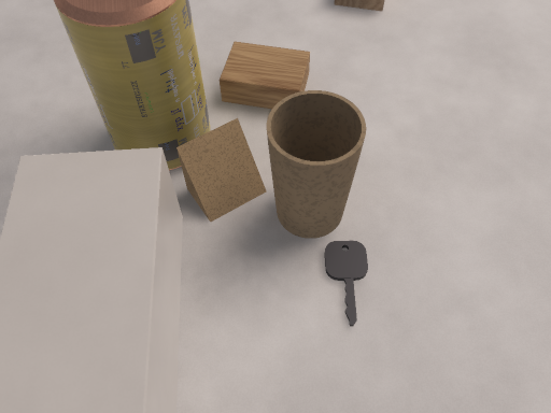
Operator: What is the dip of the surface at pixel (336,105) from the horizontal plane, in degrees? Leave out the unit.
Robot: 87
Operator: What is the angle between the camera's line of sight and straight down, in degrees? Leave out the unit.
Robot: 33
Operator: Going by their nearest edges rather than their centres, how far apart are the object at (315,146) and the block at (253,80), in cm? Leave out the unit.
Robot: 5.9
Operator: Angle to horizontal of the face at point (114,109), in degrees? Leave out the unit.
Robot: 90
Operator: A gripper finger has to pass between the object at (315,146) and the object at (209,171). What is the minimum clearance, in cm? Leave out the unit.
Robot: 1.0
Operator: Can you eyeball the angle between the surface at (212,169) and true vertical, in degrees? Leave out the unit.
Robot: 36
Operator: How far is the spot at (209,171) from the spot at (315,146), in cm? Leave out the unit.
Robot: 6.5
